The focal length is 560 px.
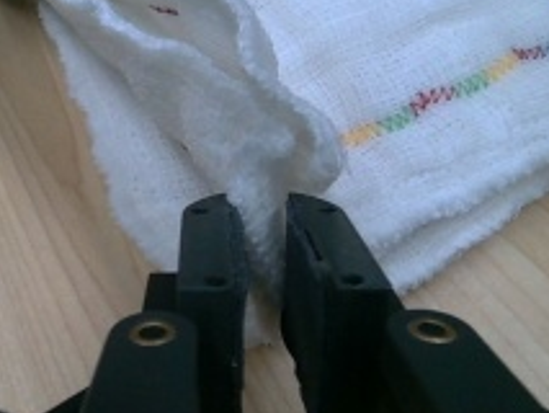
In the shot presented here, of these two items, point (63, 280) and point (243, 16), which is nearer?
point (243, 16)

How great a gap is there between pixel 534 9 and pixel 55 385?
0.15 m

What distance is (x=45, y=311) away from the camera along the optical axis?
0.412 ft

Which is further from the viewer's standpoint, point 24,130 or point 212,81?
point 24,130

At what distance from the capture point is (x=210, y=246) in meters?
0.08

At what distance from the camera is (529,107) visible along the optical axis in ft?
0.47

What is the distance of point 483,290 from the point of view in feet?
0.47

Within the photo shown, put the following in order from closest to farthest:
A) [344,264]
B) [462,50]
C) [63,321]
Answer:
1. [344,264]
2. [63,321]
3. [462,50]

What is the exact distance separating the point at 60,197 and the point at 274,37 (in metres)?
0.07

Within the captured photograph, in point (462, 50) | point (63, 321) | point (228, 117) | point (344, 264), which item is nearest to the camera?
point (344, 264)

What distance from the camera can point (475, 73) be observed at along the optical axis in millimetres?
144

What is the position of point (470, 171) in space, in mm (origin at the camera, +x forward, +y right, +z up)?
(137, 45, 8)

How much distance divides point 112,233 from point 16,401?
0.04m

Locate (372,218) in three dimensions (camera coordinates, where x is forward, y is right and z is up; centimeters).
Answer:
(13.0, 2.2, -0.3)

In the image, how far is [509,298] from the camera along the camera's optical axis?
0.14m

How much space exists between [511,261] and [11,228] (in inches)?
4.96

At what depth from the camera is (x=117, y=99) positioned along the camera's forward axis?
0.12 m

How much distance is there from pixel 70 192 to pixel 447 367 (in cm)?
10.9

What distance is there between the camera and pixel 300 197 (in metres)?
0.09

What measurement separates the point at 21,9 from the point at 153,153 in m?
0.10

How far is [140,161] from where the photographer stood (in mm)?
112

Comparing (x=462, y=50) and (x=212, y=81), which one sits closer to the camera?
(x=212, y=81)

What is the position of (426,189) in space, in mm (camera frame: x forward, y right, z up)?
(134, 35, 4)
